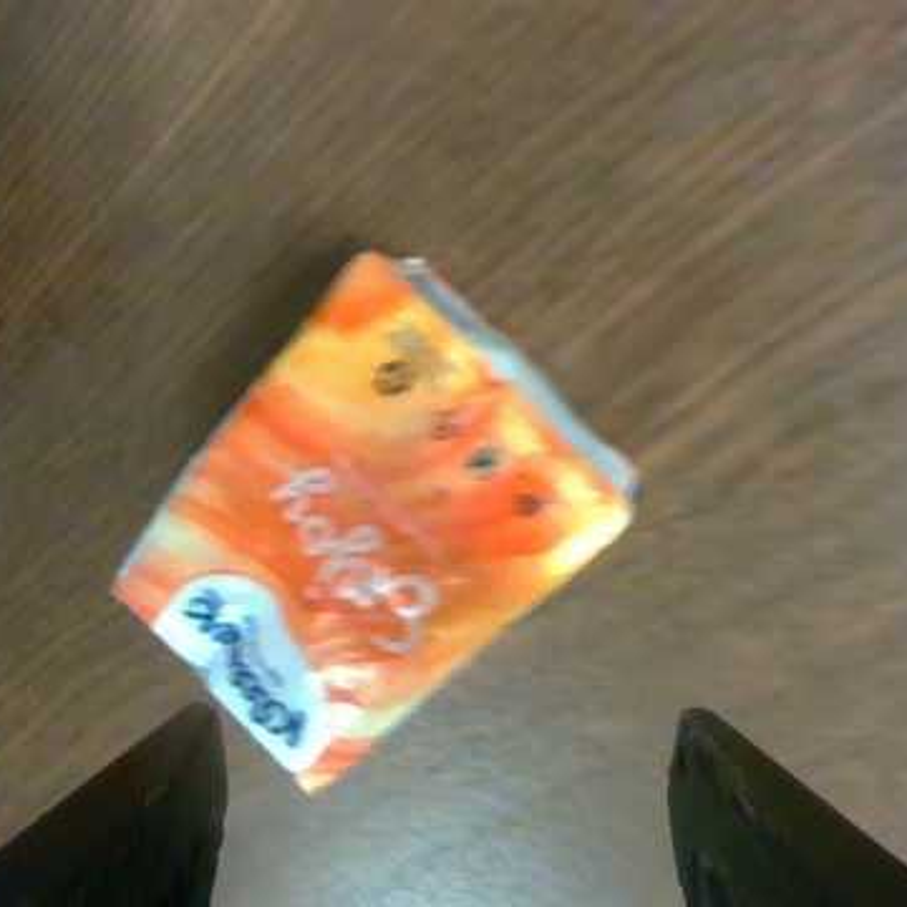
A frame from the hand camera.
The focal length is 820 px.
Along the gripper's own axes, the orange packet is offset from the fingertips by 0.6 cm left, 1.6 cm up and 3.4 cm forward.
